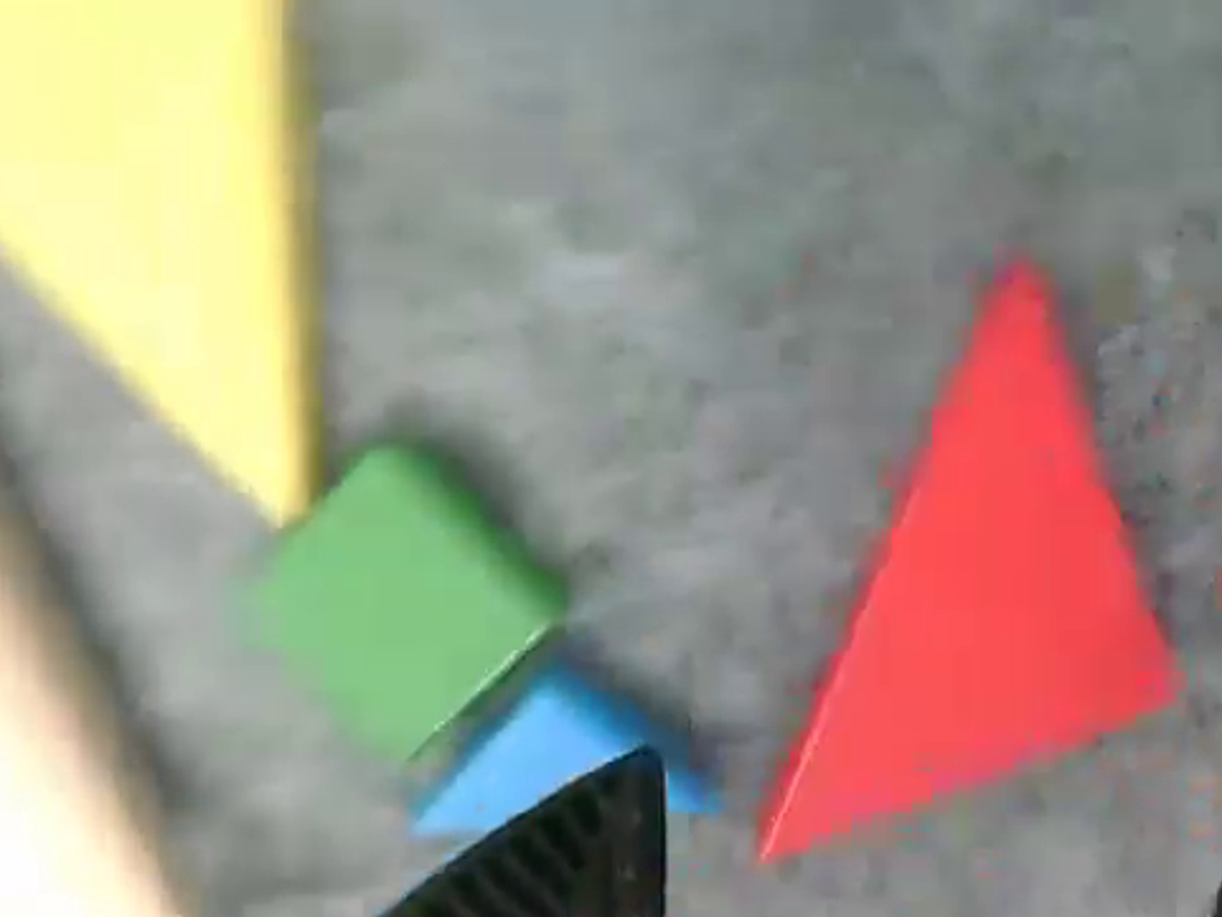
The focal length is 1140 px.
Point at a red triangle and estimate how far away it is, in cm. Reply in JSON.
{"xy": [999, 598], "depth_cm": 16.9}
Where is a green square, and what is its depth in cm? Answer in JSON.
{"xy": [400, 598], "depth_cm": 16.7}
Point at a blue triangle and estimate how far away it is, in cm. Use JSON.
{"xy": [552, 760], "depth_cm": 17.4}
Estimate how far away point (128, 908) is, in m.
0.19
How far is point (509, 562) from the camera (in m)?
0.17
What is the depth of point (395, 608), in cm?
16.7
